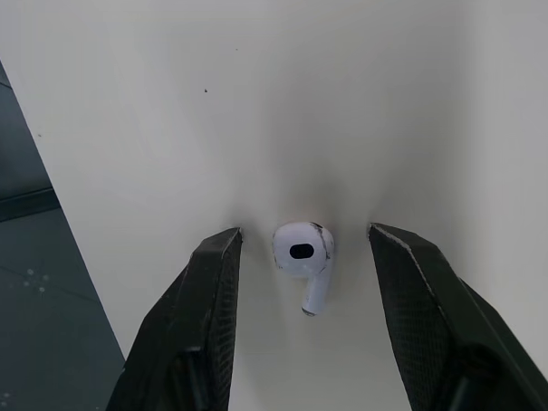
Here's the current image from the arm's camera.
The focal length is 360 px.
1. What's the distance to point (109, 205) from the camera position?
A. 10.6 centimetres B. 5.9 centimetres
A
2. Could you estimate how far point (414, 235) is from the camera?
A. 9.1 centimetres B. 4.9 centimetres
A
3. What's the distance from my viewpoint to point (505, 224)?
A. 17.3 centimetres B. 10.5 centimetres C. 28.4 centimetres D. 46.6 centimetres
B
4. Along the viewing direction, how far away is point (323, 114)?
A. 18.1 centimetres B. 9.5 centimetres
B
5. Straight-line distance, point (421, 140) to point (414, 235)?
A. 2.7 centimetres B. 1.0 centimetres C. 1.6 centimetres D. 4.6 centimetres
A
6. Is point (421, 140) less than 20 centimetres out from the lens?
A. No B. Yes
B
